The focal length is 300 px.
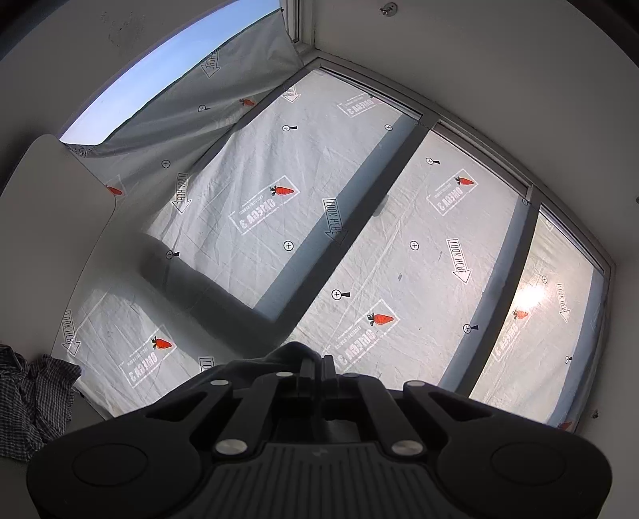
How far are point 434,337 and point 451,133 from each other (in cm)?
75.8

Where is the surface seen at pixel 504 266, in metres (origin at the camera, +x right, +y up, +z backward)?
(0.602, 0.082, -0.830)

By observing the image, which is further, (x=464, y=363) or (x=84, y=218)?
(x=464, y=363)

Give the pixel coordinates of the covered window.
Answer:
[360,223]

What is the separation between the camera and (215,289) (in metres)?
0.777

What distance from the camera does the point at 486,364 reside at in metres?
0.766

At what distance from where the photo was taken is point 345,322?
2.578 feet

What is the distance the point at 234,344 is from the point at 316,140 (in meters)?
0.688

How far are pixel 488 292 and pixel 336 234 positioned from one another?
1.642 ft

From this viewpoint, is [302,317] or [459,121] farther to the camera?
[459,121]

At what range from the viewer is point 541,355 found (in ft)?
2.532

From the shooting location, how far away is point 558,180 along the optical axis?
32.82 inches

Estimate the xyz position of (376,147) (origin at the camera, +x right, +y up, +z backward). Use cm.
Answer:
(19.1, 47.8, -89.2)

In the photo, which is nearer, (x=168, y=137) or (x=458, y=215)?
(x=168, y=137)

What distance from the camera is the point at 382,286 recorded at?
2.648 feet

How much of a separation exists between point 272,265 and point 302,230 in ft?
0.428

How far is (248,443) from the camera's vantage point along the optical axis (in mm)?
62

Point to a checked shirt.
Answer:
[36,395]

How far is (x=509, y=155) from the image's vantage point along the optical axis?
90.3 cm
